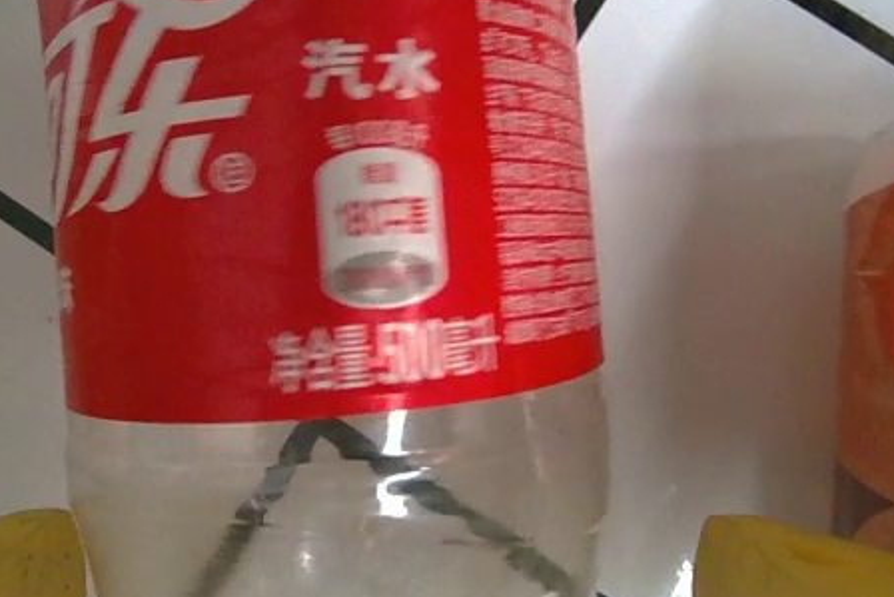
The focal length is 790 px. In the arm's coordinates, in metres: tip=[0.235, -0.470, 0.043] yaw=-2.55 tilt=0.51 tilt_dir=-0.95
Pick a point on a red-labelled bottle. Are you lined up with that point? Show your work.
Red-labelled bottle: pixel (320, 180)
Spot straight below the gripper: (388, 488)
Gap right in the picture ≈ -0.006 m
Gap up in the picture ≈ 0.040 m
Picture right, in the arm's axes = (cos(yaw), sin(yaw)) = (cos(-2.55), sin(-2.55)) = (-0.830, -0.558)
Picture up, in the arm's axes = (-sin(yaw), cos(yaw)) = (0.558, -0.830)
Move = gap right × picture right + gap up × picture up = -0.006 × (-0.830, -0.558) + 0.040 × (0.558, -0.830) = (0.027, -0.030) m
Goal = tip + move = (0.235, -0.470) + (0.027, -0.030) = (0.262, -0.500) m
Distance to move = √(0.027² + (-0.030)²) = 0.040 m
Lined up (within 0.02 m)? 0.040 ≥ 0.02, so no
